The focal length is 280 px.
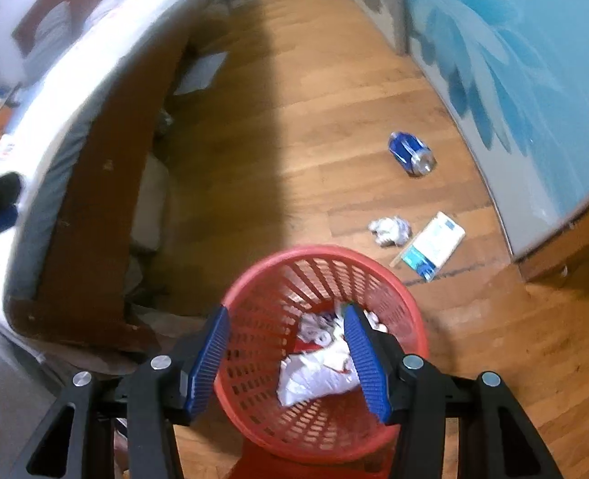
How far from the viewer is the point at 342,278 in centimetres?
40.7

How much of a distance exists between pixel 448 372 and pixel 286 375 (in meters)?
0.323

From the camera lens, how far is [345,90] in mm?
757

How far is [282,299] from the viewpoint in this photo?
0.452 metres

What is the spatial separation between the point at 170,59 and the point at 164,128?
0.440m

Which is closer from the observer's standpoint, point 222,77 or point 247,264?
point 247,264

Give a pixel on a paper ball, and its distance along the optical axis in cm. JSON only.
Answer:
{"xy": [390, 231], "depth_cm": 55.1}

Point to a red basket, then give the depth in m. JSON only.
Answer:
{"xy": [404, 306], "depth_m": 0.303}

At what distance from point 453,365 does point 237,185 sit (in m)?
0.680

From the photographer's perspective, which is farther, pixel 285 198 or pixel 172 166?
pixel 172 166

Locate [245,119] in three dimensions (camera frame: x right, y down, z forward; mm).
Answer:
(-155, -383, 825)

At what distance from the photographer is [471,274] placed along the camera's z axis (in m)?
0.500

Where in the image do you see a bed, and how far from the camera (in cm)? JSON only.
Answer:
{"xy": [72, 184], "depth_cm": 27.3}

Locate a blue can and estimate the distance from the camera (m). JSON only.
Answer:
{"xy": [413, 154], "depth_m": 0.574}

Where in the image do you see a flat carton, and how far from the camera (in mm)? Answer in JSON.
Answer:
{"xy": [433, 245], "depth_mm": 540}

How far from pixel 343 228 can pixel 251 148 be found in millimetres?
368

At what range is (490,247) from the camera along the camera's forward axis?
0.503m

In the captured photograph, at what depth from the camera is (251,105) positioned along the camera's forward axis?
84.2 cm

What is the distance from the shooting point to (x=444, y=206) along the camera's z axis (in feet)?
1.852

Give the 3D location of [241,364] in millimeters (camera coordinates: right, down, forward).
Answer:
(-77, 184, 379)

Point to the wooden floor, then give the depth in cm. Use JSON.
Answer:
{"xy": [331, 88], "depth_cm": 77.5}

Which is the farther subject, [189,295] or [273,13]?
[273,13]

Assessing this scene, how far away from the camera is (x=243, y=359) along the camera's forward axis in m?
0.388
